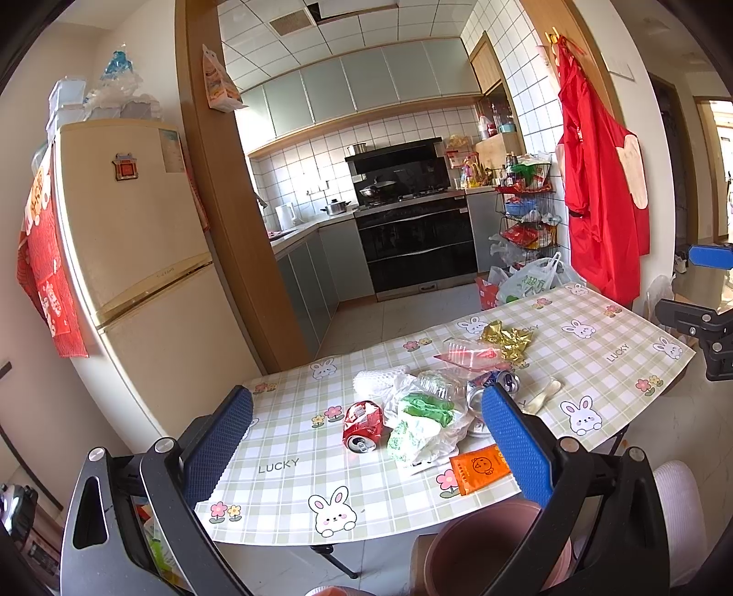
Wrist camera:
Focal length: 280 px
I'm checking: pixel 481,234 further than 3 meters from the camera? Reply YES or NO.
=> NO.
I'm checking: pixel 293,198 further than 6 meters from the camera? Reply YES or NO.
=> NO.
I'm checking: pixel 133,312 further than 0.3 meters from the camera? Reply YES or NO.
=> YES.
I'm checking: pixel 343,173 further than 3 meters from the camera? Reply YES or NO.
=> NO.
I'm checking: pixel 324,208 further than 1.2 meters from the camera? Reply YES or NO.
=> YES.
